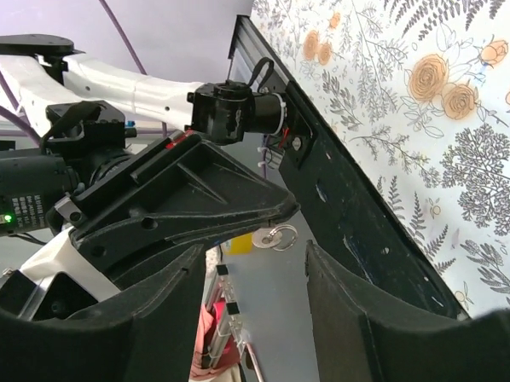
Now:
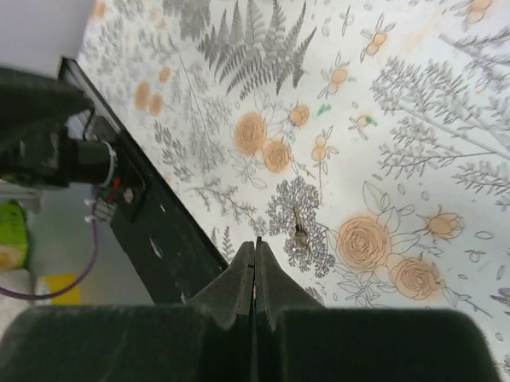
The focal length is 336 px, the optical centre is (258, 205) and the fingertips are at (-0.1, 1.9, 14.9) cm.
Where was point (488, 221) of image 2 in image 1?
out of view
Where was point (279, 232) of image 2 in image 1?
[454, 184]
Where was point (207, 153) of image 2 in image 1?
[377, 100]
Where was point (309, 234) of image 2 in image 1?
[492, 188]
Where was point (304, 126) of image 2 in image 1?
[500, 65]
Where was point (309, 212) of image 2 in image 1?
[494, 164]
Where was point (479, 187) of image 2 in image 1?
out of view
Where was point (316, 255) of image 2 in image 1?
[499, 211]
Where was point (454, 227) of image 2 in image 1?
out of view
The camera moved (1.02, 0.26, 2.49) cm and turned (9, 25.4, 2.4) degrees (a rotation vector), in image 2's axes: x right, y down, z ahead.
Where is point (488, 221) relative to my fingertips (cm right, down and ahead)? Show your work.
In image 1: out of view, so can't triangulate
Estimated depth ≈ 19.0 cm
Right of the camera ≈ 13.2 cm
Down from the camera ≈ 0.9 cm
Offset = (right, down, depth) - fingertips = (13.2, 0.9, 19.0) - (-0.1, 1.9, 14.9) = (13.3, -1.0, 4.1) cm
Between the fingers? no
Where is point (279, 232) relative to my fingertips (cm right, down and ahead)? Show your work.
In image 1: (454, 184)
Lens distortion: small
Corrected for the turn = (454, 184) rotated by (-9, -25.4, -2.4) degrees = (287, 233)
Disparity in x = 287 - 279 = 8 px, too small to triangulate
Estimated depth ≈ 29.0 cm
Right of the camera = (x - centre x) * depth / focal length = (279 - 258) * 29.0 / 336 = 1.8 cm
Down from the camera = (y - centre y) * depth / focal length = (232 - 205) * 29.0 / 336 = 2.3 cm
Offset = (right, down, depth) - fingertips = (1.8, 2.3, 29.0) - (-0.1, 1.9, 14.9) = (1.9, 0.4, 14.1) cm
Between the fingers? no
